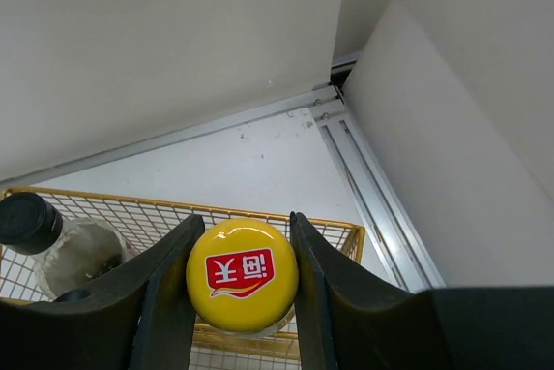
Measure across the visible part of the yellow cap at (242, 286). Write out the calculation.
True span ≈ 3.3 cm
Edge pixels: (242, 219), (242, 332)
Span in the image = 332 - 219 = 113 px
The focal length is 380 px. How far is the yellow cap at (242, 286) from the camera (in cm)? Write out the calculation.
Depth = focal length · true span / span in the image = 380 · 3.3 / 113 = 11.1 cm
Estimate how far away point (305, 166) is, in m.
0.55
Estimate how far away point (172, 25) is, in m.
0.45
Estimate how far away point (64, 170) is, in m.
0.56
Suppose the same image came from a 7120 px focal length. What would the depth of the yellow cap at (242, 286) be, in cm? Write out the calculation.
Depth = focal length · true span / span in the image = 7120 · 3.3 / 113 = 207.9 cm
